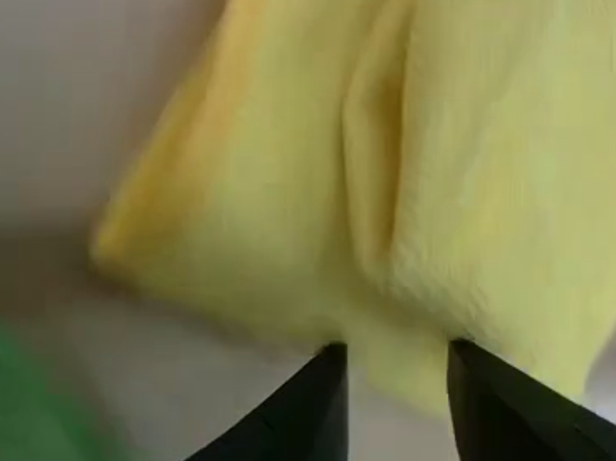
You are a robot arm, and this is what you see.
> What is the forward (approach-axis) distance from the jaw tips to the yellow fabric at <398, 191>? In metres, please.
0.006
